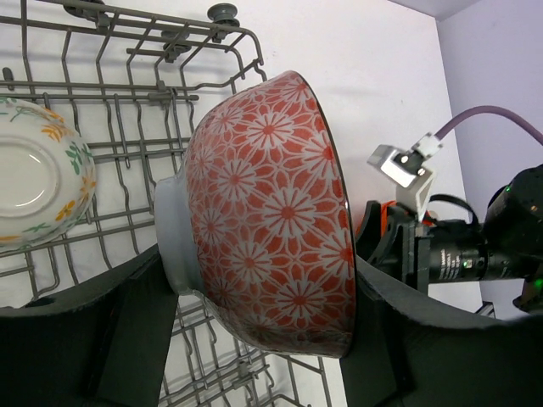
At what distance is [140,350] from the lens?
0.320 ft

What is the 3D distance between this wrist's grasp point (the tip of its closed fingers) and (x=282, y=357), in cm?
33.1

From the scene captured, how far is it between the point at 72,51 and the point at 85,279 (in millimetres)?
216

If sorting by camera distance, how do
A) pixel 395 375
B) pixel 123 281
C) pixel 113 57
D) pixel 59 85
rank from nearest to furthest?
pixel 395 375
pixel 123 281
pixel 59 85
pixel 113 57

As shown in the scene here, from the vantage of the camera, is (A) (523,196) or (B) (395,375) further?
(A) (523,196)

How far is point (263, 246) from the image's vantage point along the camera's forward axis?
0.298 feet

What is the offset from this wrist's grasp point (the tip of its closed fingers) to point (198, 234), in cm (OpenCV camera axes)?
(-1.6, -0.9, -5.0)

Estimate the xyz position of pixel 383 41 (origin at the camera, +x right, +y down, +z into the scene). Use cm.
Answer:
(21.5, -31.5, 62.9)

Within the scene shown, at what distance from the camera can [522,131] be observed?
710 millimetres

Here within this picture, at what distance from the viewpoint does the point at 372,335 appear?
0.277 ft

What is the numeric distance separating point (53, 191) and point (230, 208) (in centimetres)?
20.6

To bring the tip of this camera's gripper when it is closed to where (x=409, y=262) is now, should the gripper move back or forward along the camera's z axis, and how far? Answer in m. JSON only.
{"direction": "forward", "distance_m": 0.139}

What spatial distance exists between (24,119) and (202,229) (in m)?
0.219

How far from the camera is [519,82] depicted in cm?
70.0

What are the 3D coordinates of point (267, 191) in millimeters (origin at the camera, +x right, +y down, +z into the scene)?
(-1, -4, 90)

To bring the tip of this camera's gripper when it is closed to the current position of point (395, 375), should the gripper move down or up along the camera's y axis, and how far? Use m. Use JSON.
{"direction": "down", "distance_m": 0.018}

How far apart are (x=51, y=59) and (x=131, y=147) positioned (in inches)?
3.98

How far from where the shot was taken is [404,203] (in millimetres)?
312

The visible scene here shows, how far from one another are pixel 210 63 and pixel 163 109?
92mm

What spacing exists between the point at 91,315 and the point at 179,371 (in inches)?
12.61

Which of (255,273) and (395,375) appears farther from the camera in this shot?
(255,273)

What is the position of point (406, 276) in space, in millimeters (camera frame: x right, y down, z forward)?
(121, 63, 292)

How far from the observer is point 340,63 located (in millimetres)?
548

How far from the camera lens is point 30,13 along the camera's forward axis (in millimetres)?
295

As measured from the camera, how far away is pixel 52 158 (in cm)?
23.9

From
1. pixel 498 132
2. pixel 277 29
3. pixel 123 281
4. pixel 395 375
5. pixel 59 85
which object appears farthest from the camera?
pixel 498 132

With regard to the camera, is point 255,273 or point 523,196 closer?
point 255,273
